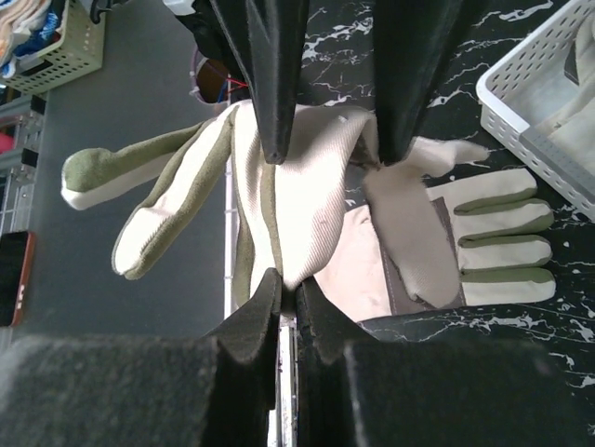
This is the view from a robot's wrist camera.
[request] what depth is the white slotted storage basket at column 530, row 88 at
Give it in centimetres.
[reply] 38.5
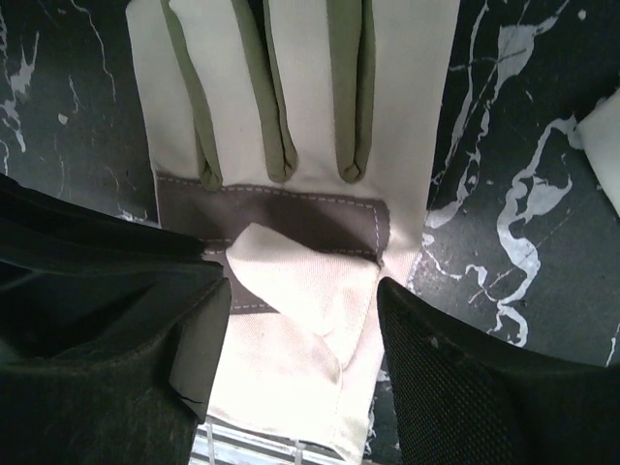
[request] what depth is the glove at column 300, row 207 at
Give it in centimetres.
[reply] 17.7
